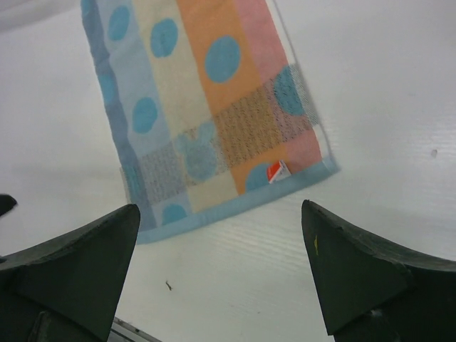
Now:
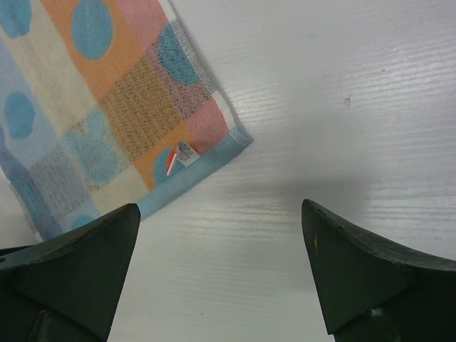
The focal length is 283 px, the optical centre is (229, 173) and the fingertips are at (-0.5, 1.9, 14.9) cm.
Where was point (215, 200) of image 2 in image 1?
[294, 214]
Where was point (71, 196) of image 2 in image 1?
[169, 186]
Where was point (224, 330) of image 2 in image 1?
[276, 332]
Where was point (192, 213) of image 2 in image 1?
[271, 221]
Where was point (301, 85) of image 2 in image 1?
[393, 132]
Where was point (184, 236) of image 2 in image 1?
[260, 239]
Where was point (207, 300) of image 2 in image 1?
[267, 301]
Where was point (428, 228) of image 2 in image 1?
out of view
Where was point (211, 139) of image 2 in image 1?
[304, 162]
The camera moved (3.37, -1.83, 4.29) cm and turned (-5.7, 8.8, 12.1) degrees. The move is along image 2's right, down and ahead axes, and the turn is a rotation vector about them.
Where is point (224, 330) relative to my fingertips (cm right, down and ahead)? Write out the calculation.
In image 1: (276, 332)
Lens distortion: small
With the camera's turn undone = (276, 332) rotated by (5.7, -8.8, -12.1) degrees = (258, 286)
Shift in y = 286 - 330 = -44 px
Pixels from centre = 286 - 173 = 113 px
Depth = (focal length * move down - pixels from centre * move ahead) / shift = (283 * (-1.83) - 113 * 4.29) / (-44) = (-517.89 - 484.77) / (-44) = -1002.66 / (-44) = 22.8 cm
Right of the camera ~ -0.4 cm
Down from the camera ~ 12.9 cm
From the fingertips = (right, down, depth) - fingertips = (-0.4, 12.9, 22.8) - (-0.5, 1.9, 14.9) = (0.1, 11.0, 7.9) cm
Would the fingertips close on that exact spot? no
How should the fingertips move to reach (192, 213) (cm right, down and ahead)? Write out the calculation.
In image 1: (271, 221)
Lens distortion: small
With the camera's turn undone = (271, 221) rotated by (5.7, -8.8, -12.1) degrees = (233, 187)
Shift in x = 233 - 192 = 41 px
Pixels from centre = 233 - 229 = 4 px
Depth = (focal length * move right - pixels from centre * move ahead) / shift = (283 * 3.37 - 4 * 4.29) / 41 = (953.71 - 17.16) / 41 = 936.55 / 41 = 22.8 cm
Right of the camera = (x - centre x) * depth / focal length = (192 - 229) * 22.8 / 283 = -3.0 cm
Down from the camera = (y - centre y) * depth / focal length = (213 - 173) * 22.8 / 283 = 3.2 cm
From the fingertips = (right, down, depth) - fingertips = (-3.0, 3.2, 22.8) - (-0.5, 1.9, 14.9) = (-2.5, 1.3, 7.9) cm
Would the fingertips close on that exact spot? no
